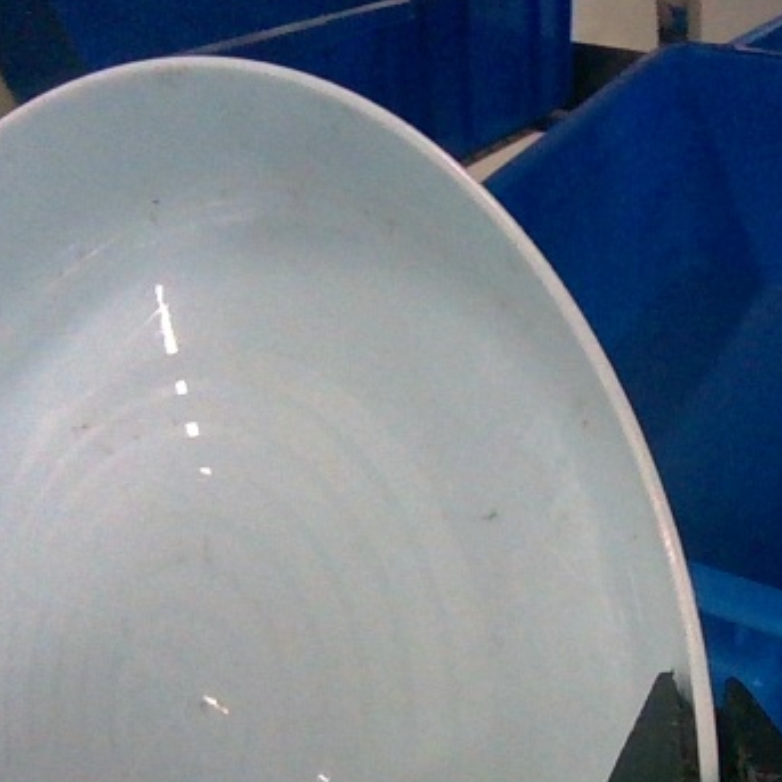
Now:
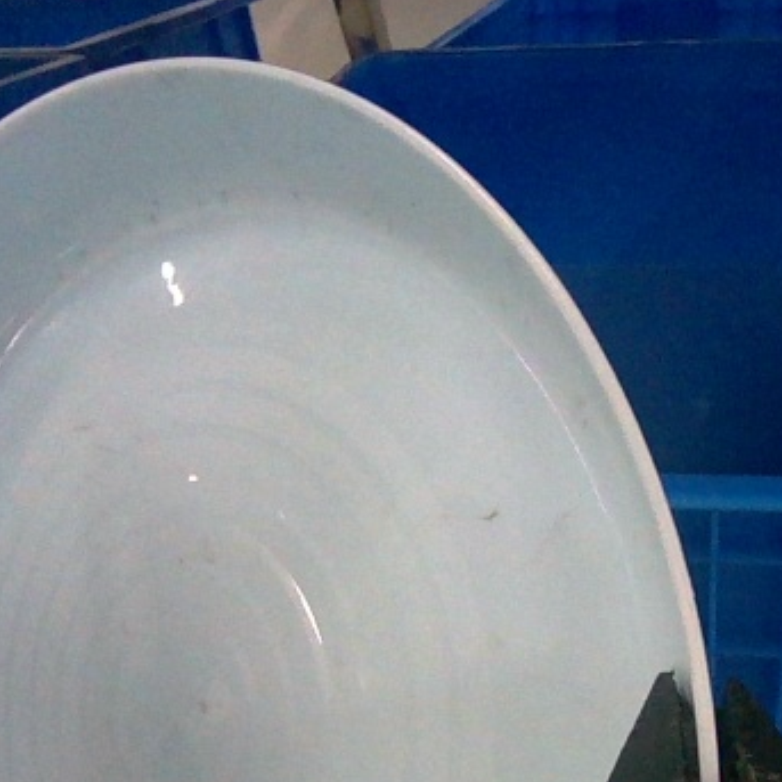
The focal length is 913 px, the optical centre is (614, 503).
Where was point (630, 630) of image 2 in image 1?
moved
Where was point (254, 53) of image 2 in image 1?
[567, 13]
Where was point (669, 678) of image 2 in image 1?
on the gripper
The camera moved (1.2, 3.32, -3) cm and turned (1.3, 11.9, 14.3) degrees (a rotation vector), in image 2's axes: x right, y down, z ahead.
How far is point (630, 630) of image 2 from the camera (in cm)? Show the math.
In image 1: it moved, so can't triangulate
Estimated depth ≈ 10.0 cm
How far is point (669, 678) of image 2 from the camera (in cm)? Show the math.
In image 1: it moves with the camera, so can't triangulate
Estimated depth ≈ 9.1 cm
